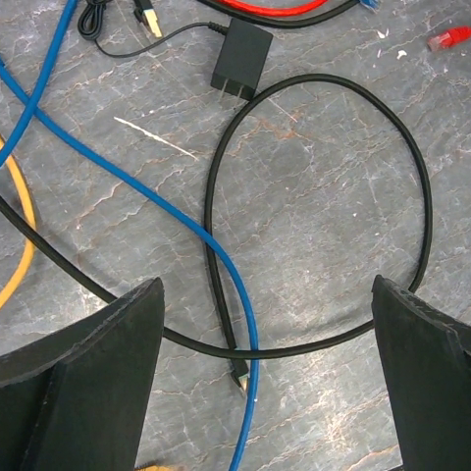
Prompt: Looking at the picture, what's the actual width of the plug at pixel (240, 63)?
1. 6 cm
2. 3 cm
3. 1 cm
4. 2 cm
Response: 2.

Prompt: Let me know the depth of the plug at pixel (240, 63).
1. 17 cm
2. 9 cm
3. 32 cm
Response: 3.

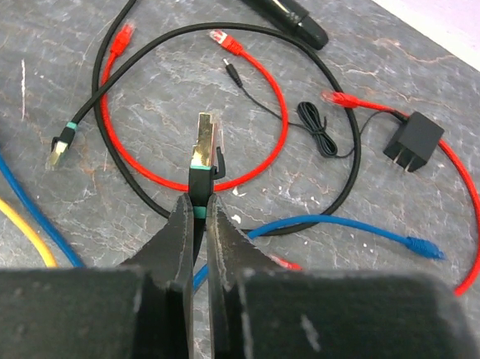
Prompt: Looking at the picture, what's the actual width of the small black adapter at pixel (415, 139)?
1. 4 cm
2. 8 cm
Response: 1.

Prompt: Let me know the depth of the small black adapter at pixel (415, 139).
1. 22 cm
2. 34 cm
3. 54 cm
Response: 2.

